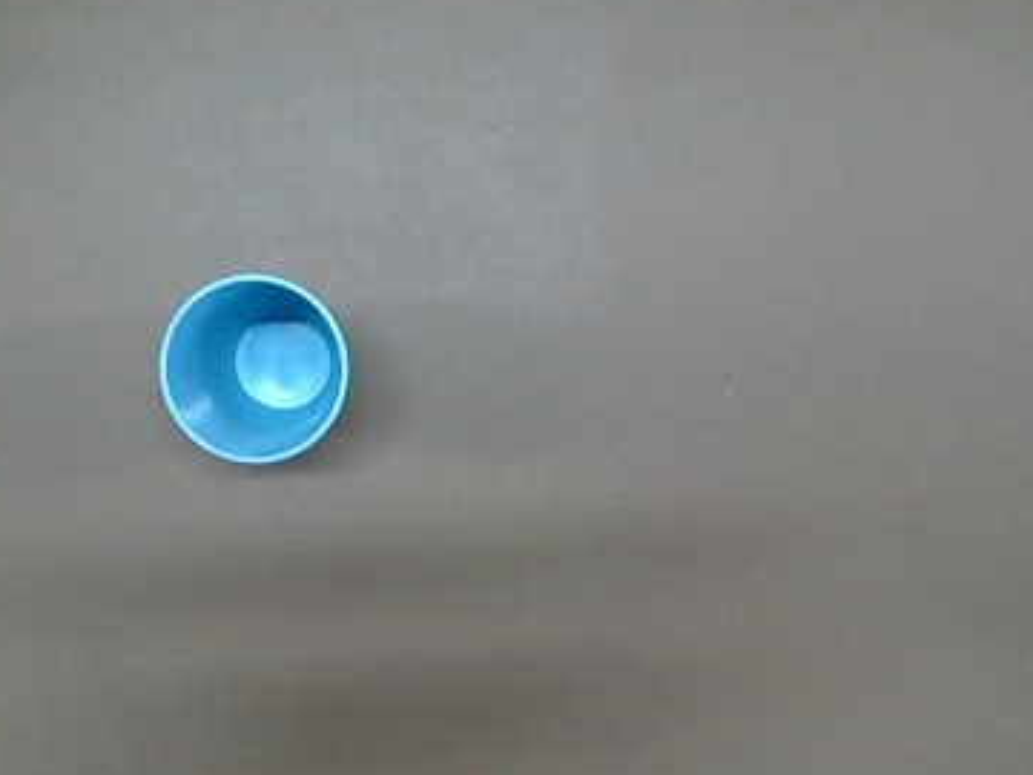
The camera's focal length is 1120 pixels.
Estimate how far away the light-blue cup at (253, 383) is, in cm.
52.1
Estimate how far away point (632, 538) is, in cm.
59.0
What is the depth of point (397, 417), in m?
0.574
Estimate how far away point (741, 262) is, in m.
0.572
